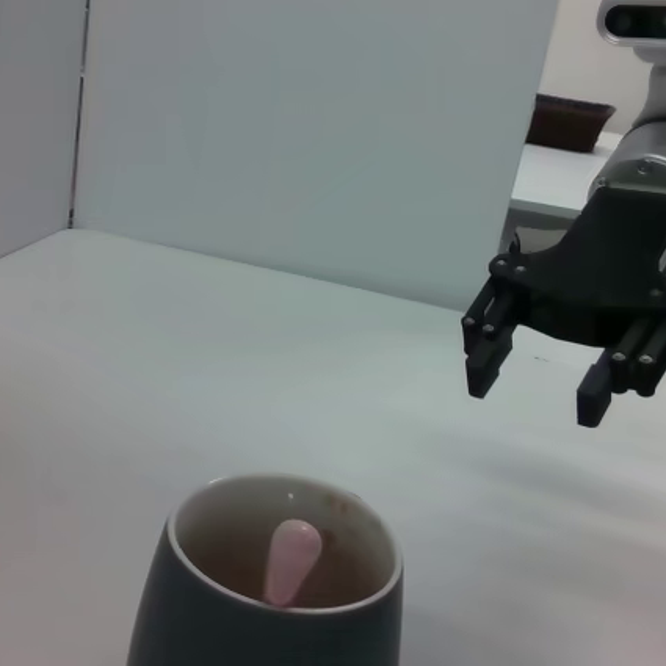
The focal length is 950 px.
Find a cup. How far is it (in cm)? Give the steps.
Position in the image: (268, 600)
Opposite edges: (151, 570), (401, 570)
Size in pixels = 401 - 151 = 250 px
Physical size ≈ 8.1 cm
Distance from the camera = focal length * physical size / size in pixels = 950 * 8.1 / 250 = 30.8 cm
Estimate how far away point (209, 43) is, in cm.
82.9
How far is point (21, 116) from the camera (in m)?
0.78
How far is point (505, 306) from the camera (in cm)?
44.5
